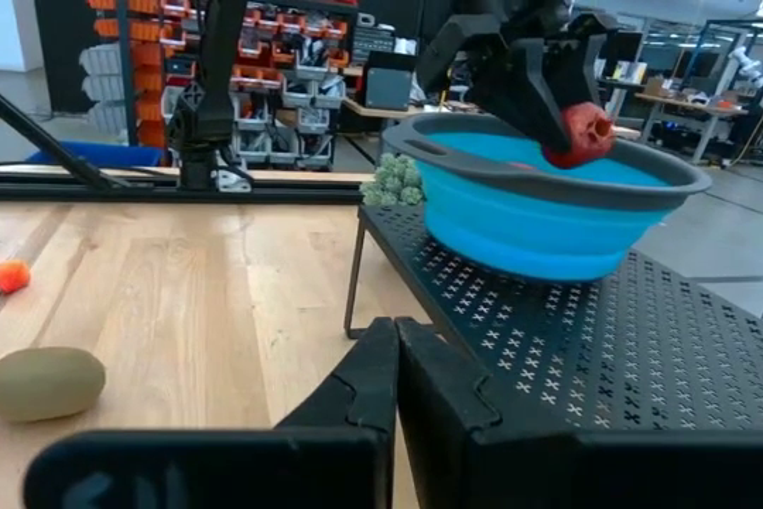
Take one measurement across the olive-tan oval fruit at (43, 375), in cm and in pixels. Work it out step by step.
Physical span ~ 4.8 cm
Opposite edges: (40, 348), (50, 417)
Span in pixels = sqrt((50 - 40)**2 + (417 - 348)**2) = 70 px
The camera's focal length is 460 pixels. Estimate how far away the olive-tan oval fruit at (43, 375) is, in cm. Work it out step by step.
Distance = focal length * physical span / span in pixels = 460 * 4.8 / 70 = 31.5 cm
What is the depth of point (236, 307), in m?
0.48
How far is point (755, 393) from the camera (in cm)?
22.1
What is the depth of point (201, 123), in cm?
65.1
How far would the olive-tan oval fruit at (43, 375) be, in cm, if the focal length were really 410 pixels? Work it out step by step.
Distance = focal length * physical span / span in pixels = 410 * 4.8 / 70 = 28.1 cm
